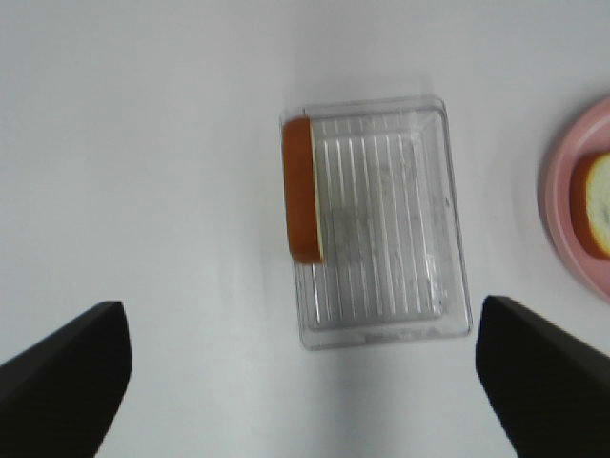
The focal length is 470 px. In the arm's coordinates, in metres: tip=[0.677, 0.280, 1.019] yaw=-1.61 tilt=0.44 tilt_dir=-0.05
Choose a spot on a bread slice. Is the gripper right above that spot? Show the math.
Bread slice: pixel (589, 188)
Where the gripper would land: (293, 270)
Gap right in the picture ≈ 0.244 m
Gap up in the picture ≈ 0.074 m
Picture right, in the arm's axes = (cos(yaw), sin(yaw)) = (cos(-1.61), sin(-1.61)) = (-0.039, -0.999)
Picture up, in the arm's axes = (-sin(yaw), cos(yaw)) = (0.999, -0.039)
Move = gap right × picture right + gap up × picture up = 0.244 × (-0.039, -0.999) + 0.074 × (0.999, -0.039) = (0.064, -0.247) m
Goal = tip + move = (0.677, 0.280) + (0.064, -0.247) = (0.741, 0.033) m
Distance to move = √(0.064² + (-0.247)²) = 0.255 m
Lined up (within 0.02 m)? 0.255 ≥ 0.02, so no
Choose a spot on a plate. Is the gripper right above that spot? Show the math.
Plate: pixel (587, 137)
Where the gripper would land: (293, 270)
Gap right in the picture ≈ 0.255 m
Gap up in the picture ≈ 0.120 m
Picture right, in the arm's axes = (cos(yaw), sin(yaw)) = (cos(-1.61), sin(-1.61)) = (-0.039, -0.999)
Picture up, in the arm's axes = (-sin(yaw), cos(yaw)) = (0.999, -0.039)
Move = gap right × picture right + gap up × picture up = 0.255 × (-0.039, -0.999) + 0.120 × (0.999, -0.039) = (0.110, -0.259) m
Goal = tip + move = (0.677, 0.280) + (0.110, -0.259) = (0.787, 0.021) m
Distance to move = √(0.110² + (-0.259)²) = 0.281 m
Lined up (within 0.02 m)? 0.281 ≥ 0.02, so no
